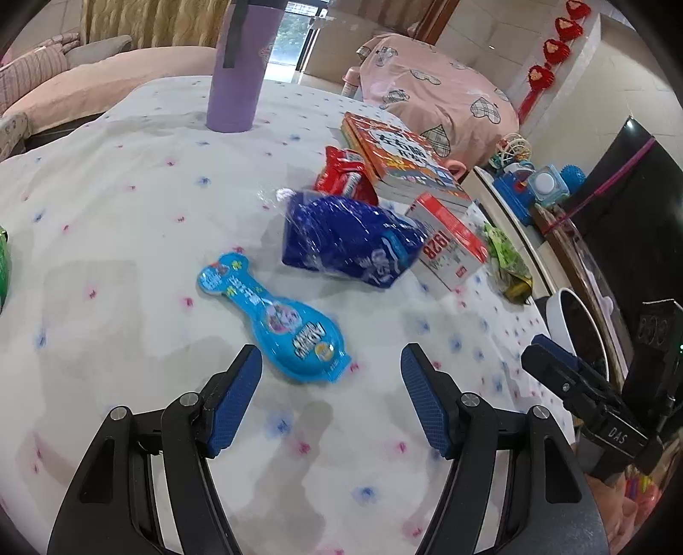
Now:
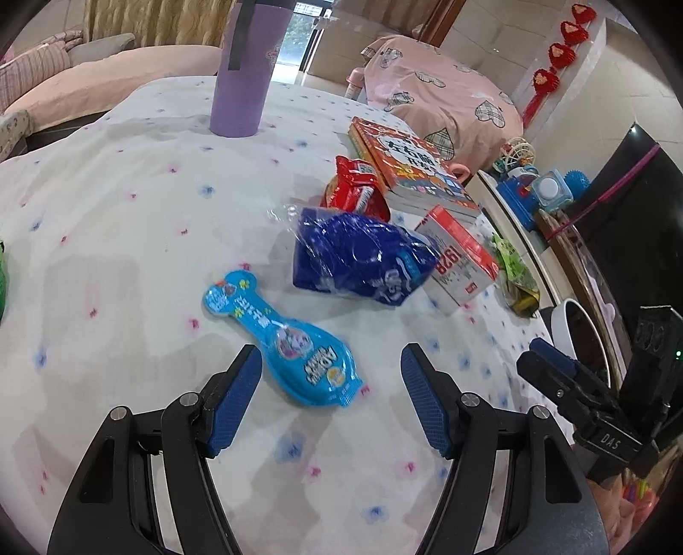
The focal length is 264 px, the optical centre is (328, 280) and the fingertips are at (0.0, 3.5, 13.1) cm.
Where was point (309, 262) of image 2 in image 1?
[296, 239]
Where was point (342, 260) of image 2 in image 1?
[329, 238]
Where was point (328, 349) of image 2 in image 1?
[317, 324]
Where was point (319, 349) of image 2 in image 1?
[308, 324]
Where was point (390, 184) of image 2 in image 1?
[380, 174]
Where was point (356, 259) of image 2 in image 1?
[342, 238]
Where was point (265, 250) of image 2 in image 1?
[258, 235]
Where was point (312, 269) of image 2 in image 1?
[299, 245]
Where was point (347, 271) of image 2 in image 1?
[333, 249]
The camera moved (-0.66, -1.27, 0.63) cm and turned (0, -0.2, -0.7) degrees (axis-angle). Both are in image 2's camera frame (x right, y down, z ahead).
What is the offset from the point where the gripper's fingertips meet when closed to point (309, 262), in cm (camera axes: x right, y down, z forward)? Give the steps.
Same point in image 1: (296, 239)
Lens distortion: small
Without the rotation = (296, 239) rotated by (0, 0.2, 0.7) degrees = (297, 239)
Shift in y = 239 − 262 = -23 px
Pixels from centre = 239 − 280 = -41 px
Depth = (focal length × move down − pixels from centre × move ahead) / shift = (264 × (-1.27) − (-41) × 0.63) / (-23) = (-335.28 − (-25.83)) / (-23) = -309.45 / (-23) = 13.5 cm
Right of the camera = (x − centre x) × depth / focal length = (309 − 328) × 13.5 / 264 = -1.0 cm
Down from the camera = (y − centre y) × depth / focal length = (262 − 280) × 13.5 / 264 = -0.9 cm
From the fingertips = (right, down, depth) − fingertips = (-1.0, -0.9, 13.5) − (0.0, 3.5, 13.1) = (-1.0, -4.4, 0.4) cm
Between the fingers? no
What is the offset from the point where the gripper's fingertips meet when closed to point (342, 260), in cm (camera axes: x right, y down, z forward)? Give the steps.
Same point in image 1: (329, 238)
Lens distortion: small
Without the rotation = (329, 238) rotated by (0, 0.2, 0.7) degrees = (330, 238)
Shift in y = 238 − 260 = -22 px
Pixels from centre = 238 − 280 = -42 px
Depth = (focal length × move down − pixels from centre × move ahead) / shift = (264 × (-1.27) − (-42) × 0.63) / (-22) = (-335.28 − (-26.46)) / (-22) = -308.82 / (-22) = 14.0 cm
Right of the camera = (x − centre x) × depth / focal length = (342 − 328) × 14.0 / 264 = 0.7 cm
Down from the camera = (y − centre y) × depth / focal length = (260 − 280) × 14.0 / 264 = -1.1 cm
From the fingertips = (right, down, depth) − fingertips = (0.7, -1.1, 14.0) − (0.0, 3.5, 13.1) = (0.7, -4.6, 0.9) cm
Between the fingers? no
